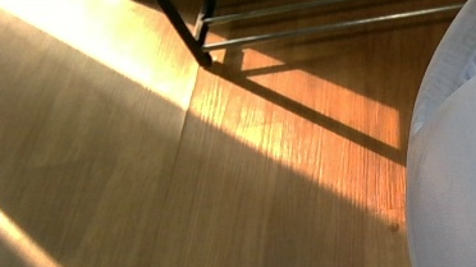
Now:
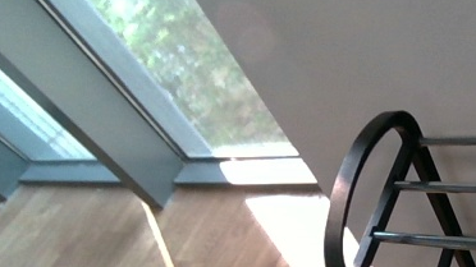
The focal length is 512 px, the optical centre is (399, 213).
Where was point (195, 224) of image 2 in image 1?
out of view
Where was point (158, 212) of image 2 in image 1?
out of view
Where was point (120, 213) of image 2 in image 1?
out of view
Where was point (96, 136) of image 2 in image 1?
out of view
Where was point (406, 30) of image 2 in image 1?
out of view
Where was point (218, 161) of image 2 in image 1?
out of view
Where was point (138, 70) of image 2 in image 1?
out of view
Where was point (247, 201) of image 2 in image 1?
out of view
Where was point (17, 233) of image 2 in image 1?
out of view
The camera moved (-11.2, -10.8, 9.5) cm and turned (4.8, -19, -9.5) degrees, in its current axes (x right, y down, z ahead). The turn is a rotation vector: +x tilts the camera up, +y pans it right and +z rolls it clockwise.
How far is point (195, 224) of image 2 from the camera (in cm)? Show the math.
Match in image 1: out of view, so can't triangulate
Depth by eye ≈ 138.5 cm
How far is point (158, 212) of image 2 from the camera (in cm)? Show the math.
Match in image 1: out of view, so can't triangulate
Depth by eye ≈ 147.9 cm
